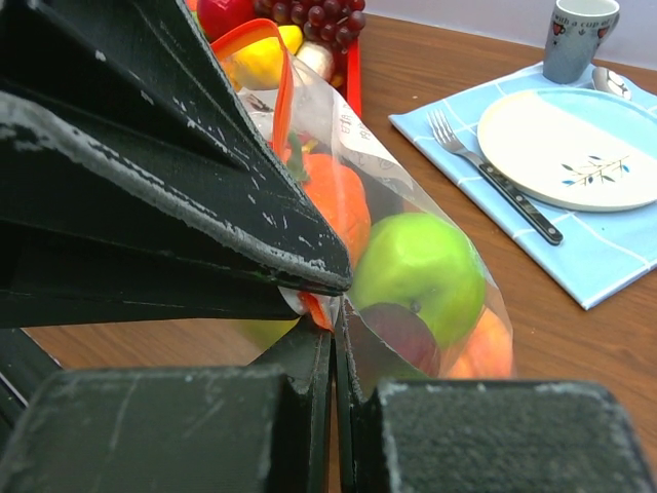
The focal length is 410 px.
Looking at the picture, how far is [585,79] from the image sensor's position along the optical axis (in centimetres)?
52.2

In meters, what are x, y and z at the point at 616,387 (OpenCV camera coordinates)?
(0.201, 0.097, 0.287)

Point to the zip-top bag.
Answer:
(441, 221)

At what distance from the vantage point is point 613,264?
34.3 cm

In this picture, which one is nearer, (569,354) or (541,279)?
(569,354)

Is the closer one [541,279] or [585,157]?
[541,279]

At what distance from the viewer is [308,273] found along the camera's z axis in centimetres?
9.2

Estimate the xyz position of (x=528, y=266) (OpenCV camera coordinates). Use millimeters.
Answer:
(170, 12, 357)

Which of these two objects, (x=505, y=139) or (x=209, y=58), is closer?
(x=209, y=58)

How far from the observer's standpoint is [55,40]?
0.059 meters

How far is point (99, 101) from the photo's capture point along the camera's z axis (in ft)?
0.223

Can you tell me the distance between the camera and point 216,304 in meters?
0.101

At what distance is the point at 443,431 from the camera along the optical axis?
0.031 meters

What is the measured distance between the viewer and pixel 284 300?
0.367ft

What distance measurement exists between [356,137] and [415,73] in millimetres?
443

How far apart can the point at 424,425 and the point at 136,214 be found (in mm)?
54

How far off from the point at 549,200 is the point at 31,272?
41.5 centimetres

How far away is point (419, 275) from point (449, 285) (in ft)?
0.071
